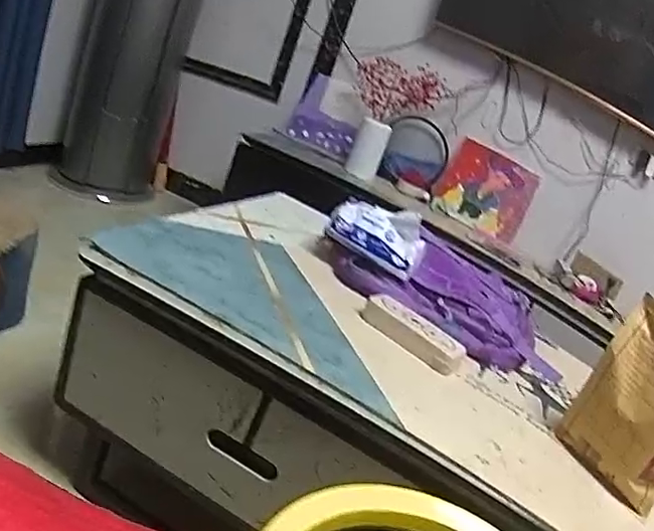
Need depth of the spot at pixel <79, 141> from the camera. 219 cm.
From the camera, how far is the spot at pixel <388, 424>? 68 cm.
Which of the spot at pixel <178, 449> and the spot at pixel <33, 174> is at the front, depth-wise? The spot at pixel <178, 449>.
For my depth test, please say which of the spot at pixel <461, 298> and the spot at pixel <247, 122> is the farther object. The spot at pixel <247, 122>.
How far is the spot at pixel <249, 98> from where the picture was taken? 236 cm.
